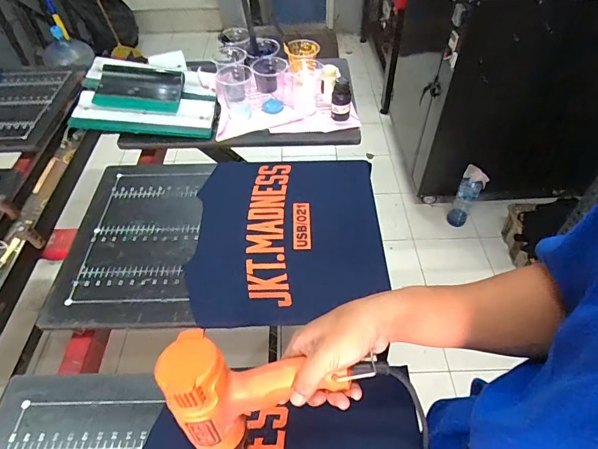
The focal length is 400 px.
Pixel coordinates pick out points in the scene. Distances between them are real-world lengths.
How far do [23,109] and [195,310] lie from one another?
34.34 inches

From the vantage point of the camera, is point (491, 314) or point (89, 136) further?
point (89, 136)

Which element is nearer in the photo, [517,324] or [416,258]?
[517,324]

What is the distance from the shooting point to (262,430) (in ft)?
1.802

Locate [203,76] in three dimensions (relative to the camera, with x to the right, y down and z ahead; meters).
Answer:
(-0.272, -0.424, 1.131)

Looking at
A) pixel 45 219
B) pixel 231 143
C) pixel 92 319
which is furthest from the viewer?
pixel 231 143

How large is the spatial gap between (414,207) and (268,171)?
1.341 metres

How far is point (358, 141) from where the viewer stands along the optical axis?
1002 mm

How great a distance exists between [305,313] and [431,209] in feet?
5.237

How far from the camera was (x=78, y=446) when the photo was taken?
0.543 metres

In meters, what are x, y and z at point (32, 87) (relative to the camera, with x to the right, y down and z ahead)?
(-0.805, -0.415, 1.197)

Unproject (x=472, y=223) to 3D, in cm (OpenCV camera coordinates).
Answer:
(84.7, -0.4, 193.6)

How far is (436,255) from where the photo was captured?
192.5 cm

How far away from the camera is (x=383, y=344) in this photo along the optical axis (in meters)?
0.400

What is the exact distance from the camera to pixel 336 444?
1.762 feet

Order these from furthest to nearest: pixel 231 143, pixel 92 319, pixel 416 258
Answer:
pixel 416 258, pixel 231 143, pixel 92 319

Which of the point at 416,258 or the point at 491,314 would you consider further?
the point at 416,258

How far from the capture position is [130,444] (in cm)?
54.3

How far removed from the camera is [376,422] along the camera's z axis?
0.548 meters

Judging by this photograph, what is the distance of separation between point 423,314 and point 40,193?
86.0cm

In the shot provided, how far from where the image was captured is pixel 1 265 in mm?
740

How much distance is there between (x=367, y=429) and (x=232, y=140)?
0.713 metres

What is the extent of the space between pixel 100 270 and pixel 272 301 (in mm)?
329
